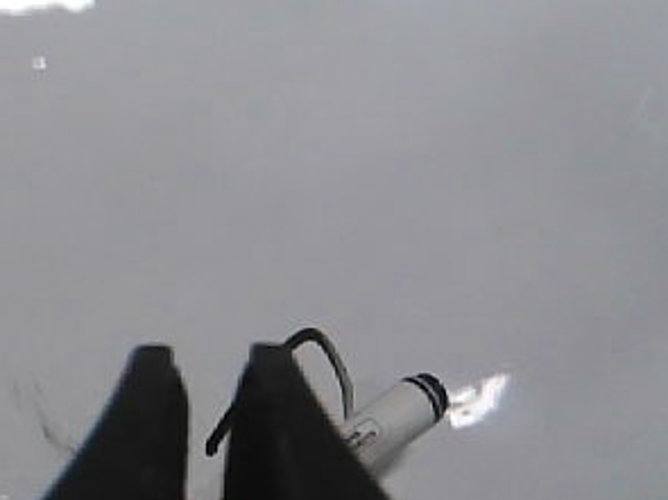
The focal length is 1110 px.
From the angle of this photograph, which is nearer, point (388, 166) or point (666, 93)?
point (388, 166)

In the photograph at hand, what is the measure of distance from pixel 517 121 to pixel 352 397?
0.125 m

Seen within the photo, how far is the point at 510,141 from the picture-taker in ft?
1.315

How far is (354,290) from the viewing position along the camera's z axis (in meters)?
0.352

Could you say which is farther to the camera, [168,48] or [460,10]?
[460,10]

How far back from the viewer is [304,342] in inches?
13.30

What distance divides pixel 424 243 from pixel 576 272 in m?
0.065

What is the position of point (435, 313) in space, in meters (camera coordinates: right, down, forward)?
(0.032, 0.020, 0.366)

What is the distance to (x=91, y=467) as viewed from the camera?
9.3 centimetres

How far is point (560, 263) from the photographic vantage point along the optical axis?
400mm

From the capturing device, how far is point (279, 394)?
0.347ft

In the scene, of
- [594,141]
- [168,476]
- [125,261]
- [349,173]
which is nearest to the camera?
[168,476]

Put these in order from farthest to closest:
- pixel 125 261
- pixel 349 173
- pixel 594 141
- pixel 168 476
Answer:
1. pixel 594 141
2. pixel 349 173
3. pixel 125 261
4. pixel 168 476

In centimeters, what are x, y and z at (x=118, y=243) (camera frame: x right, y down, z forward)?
(-6.0, -0.2, 31.0)

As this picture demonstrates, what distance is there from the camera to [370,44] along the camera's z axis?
1.231ft

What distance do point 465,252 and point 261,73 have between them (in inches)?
3.60

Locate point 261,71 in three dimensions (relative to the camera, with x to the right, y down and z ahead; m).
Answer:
(-0.023, -0.056, 0.349)

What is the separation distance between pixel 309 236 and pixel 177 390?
23.7cm

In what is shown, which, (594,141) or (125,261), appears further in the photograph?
(594,141)

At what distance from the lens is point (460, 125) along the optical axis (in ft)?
1.278

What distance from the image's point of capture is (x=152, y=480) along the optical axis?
0.093m

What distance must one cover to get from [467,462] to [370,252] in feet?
0.229

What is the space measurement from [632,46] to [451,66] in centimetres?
9.4
